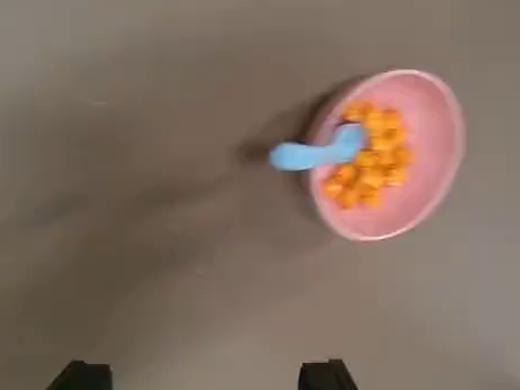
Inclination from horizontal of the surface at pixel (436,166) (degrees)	76
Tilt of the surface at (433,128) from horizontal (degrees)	71
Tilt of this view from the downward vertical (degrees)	31
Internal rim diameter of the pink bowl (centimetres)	13
